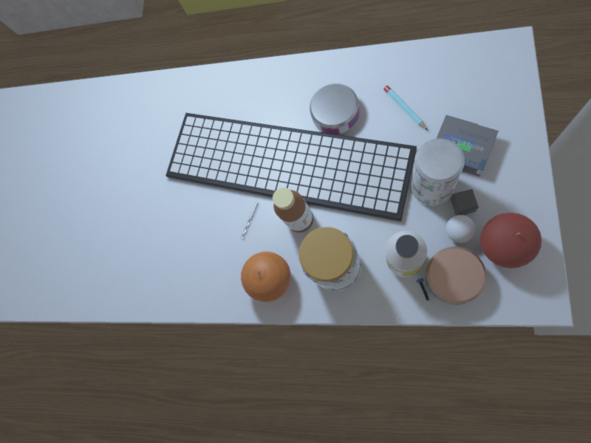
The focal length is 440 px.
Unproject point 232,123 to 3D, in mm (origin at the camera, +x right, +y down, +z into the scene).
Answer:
(-116, -180, 816)

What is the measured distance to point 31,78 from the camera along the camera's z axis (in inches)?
86.70

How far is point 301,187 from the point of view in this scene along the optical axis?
2.473 ft

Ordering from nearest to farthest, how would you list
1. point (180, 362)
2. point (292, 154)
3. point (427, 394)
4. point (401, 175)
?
point (401, 175)
point (292, 154)
point (427, 394)
point (180, 362)

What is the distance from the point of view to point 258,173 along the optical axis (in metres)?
0.779

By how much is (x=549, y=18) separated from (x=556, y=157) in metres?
0.836

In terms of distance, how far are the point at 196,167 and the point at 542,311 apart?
2.001ft

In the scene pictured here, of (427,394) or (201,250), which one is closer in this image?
(201,250)

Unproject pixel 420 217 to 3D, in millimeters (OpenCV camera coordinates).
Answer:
(203, -7, 717)

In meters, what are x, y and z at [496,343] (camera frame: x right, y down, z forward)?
(0.675, 0.410, 1.484)

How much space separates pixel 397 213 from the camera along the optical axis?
0.712 meters

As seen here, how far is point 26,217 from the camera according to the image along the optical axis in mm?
877

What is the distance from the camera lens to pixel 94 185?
863 millimetres

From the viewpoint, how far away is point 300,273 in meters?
0.736

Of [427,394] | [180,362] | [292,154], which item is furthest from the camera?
[180,362]

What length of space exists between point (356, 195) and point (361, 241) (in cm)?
7.6

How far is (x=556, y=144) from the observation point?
1216 mm

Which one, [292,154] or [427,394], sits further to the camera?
[427,394]

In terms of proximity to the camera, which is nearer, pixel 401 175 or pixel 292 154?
pixel 401 175

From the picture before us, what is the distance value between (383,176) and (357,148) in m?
0.068

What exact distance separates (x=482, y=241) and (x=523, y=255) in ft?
0.191

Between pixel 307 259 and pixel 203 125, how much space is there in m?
0.370

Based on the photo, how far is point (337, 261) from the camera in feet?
1.978
